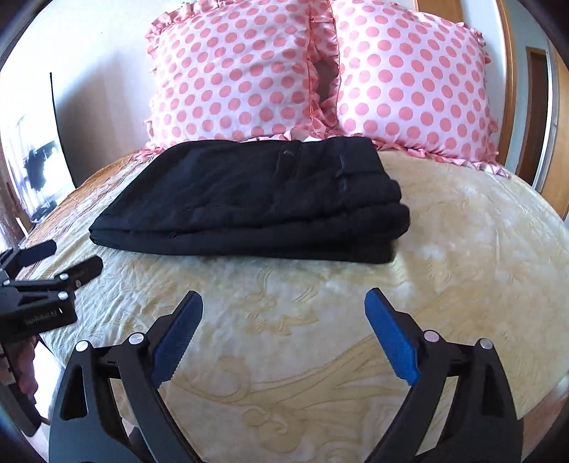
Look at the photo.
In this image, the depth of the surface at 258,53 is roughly 35.0 cm.
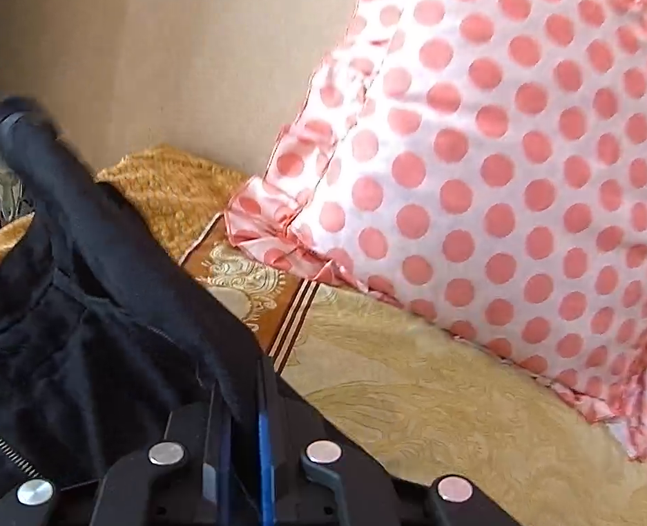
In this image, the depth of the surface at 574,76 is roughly 29.6 cm.
